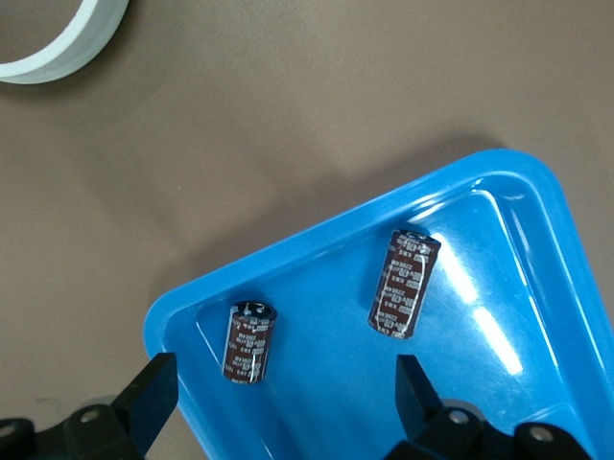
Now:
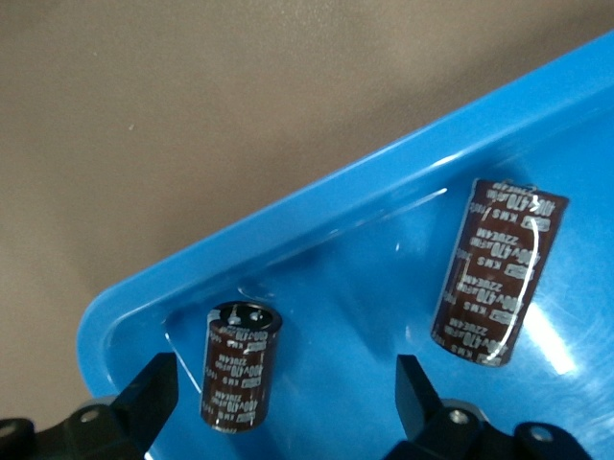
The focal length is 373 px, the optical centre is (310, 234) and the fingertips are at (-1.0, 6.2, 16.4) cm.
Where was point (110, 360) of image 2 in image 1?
[164, 337]
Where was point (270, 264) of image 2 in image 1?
[270, 278]
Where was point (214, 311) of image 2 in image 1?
[234, 307]
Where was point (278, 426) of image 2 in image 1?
[273, 379]
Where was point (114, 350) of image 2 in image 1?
[167, 331]
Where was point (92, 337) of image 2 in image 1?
[154, 322]
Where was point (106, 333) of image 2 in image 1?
[164, 320]
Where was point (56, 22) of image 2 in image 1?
[134, 120]
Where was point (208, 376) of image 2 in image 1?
[230, 347]
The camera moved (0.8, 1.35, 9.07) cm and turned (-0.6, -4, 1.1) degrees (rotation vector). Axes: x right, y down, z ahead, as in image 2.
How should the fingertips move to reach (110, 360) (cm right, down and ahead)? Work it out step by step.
In image 1: (164, 337)
Lens distortion: small
Without the rotation = (164, 337) rotated by (0.6, 4, -1.1) degrees = (196, 333)
Shift in x = 196 - 110 = 86 px
Pixels from centre = 196 - 310 = -114 px
Depth = (focal length × move right - pixels from centre × move ahead) / shift = (373 × 0.8 - (-114) × 9.07) / 86 = (298.4 - (-1033.98)) / 86 = 1332.38 / 86 = 15.5 cm
Right of the camera = (x - centre x) × depth / focal length = (110 - 310) × 15.5 / 373 = -8.3 cm
Down from the camera = (y - centre y) × depth / focal length = (360 - 234) × 15.5 / 373 = 5.2 cm
From the fingertips = (right, down, depth) - fingertips = (-8.3, 5.2, 15.5) - (-1.0, 6.2, 16.4) = (-7.3, -1.0, -0.9) cm
Would the fingertips close on that exact spot? no
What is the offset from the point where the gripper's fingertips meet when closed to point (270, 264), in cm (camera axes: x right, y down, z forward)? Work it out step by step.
In image 1: (270, 278)
Lens distortion: small
Without the rotation = (270, 278) rotated by (0.6, 4, -1.1) degrees = (297, 274)
Shift in x = 297 - 270 = 27 px
Pixels from centre = 297 - 310 = -13 px
Depth = (focal length × move right - pixels from centre × move ahead) / shift = (373 × 0.8 - (-13) × 9.07) / 27 = (298.4 - (-117.91)) / 27 = 416.31 / 27 = 15.4 cm
Right of the camera = (x - centre x) × depth / focal length = (270 - 310) × 15.4 / 373 = -1.7 cm
Down from the camera = (y - centre y) × depth / focal length = (264 - 234) × 15.4 / 373 = 1.2 cm
From the fingertips = (right, down, depth) - fingertips = (-1.7, 1.2, 15.4) - (-1.0, 6.2, 16.4) = (-0.7, -5.0, -1.0) cm
Would the fingertips close on that exact spot? no
